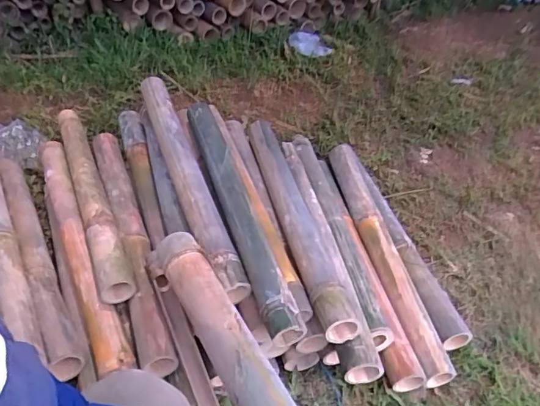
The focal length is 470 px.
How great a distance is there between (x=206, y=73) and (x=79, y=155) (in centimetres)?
68.3

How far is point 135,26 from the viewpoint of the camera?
1803 mm

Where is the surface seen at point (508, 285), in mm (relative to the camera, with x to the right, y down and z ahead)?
(521, 179, 1020)

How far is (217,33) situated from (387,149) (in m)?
0.883

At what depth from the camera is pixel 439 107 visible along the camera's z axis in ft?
5.304

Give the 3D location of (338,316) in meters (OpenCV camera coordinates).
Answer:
(0.102, 0.168, 0.692)

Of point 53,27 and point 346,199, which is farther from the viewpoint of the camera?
point 53,27

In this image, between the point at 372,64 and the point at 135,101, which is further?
the point at 372,64

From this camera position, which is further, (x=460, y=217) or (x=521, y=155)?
(x=521, y=155)

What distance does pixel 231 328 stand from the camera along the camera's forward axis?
0.623m

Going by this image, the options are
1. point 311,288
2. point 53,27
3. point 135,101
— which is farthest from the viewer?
point 53,27

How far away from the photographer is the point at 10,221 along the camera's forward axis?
35.34 inches

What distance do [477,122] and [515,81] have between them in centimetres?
38.2

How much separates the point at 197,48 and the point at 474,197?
1.132 metres

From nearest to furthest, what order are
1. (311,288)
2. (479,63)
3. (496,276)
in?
(311,288), (496,276), (479,63)

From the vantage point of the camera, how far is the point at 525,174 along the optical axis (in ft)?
4.501

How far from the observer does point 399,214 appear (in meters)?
1.168

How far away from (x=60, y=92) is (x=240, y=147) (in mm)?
701

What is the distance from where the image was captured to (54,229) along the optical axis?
948mm

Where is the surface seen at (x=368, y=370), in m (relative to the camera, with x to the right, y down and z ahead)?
(0.151, 0.256, 0.715)

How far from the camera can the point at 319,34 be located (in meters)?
1.863

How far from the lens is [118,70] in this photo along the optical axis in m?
1.536

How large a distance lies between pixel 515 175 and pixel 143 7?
139.4 cm
